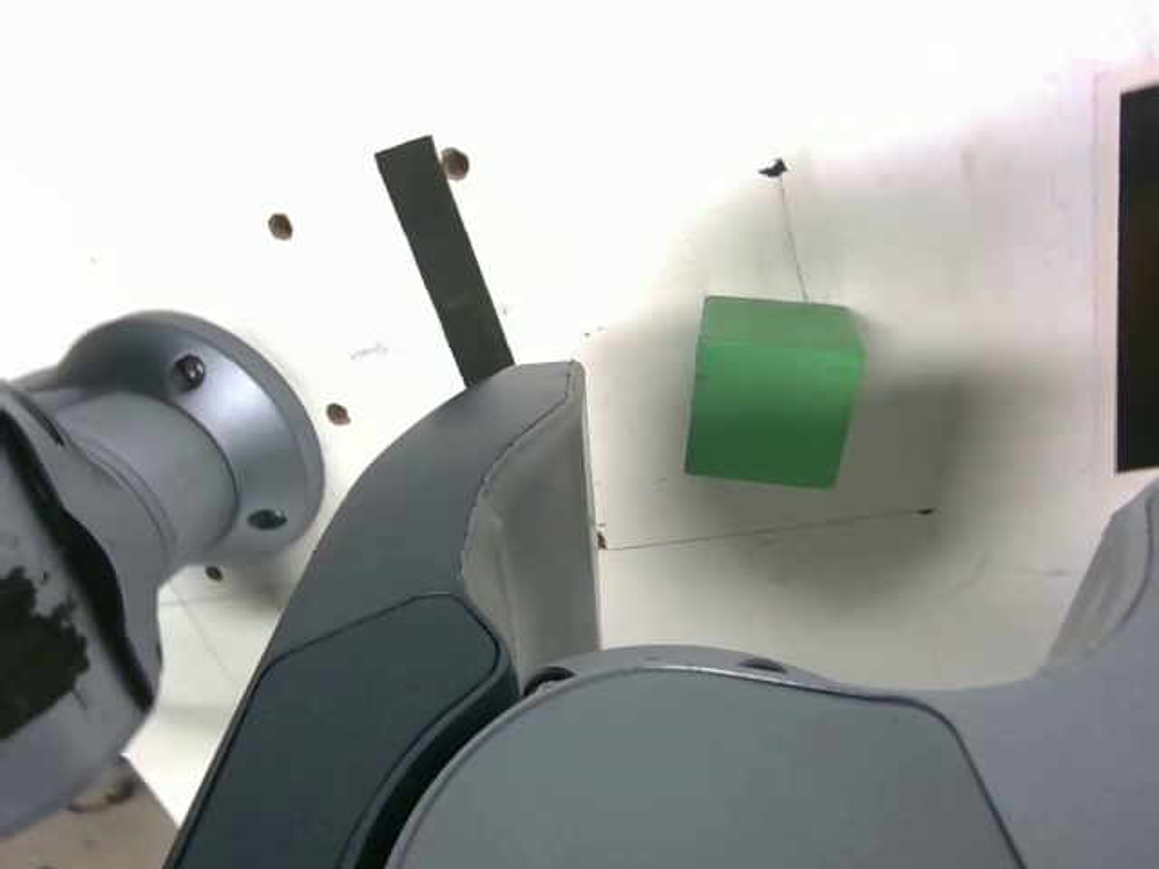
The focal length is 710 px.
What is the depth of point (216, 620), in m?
0.322
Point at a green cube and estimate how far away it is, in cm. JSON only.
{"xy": [779, 362], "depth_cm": 17.4}
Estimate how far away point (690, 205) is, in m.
0.199
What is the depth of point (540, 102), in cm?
19.5
